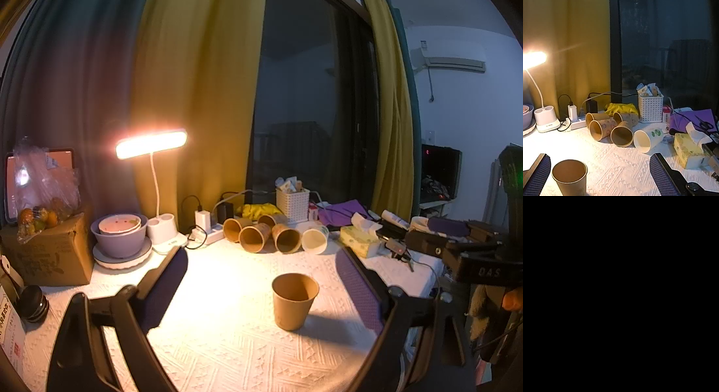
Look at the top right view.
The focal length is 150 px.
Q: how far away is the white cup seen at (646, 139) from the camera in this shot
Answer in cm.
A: 43.4 cm
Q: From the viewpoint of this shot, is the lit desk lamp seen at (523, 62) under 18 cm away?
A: Nope
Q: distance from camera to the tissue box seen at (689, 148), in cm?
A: 38.1 cm
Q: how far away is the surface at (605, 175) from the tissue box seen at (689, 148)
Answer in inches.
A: 9.4 in
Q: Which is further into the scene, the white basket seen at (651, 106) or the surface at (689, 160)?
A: The white basket seen at (651, 106)
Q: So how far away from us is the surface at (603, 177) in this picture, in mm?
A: 342 mm
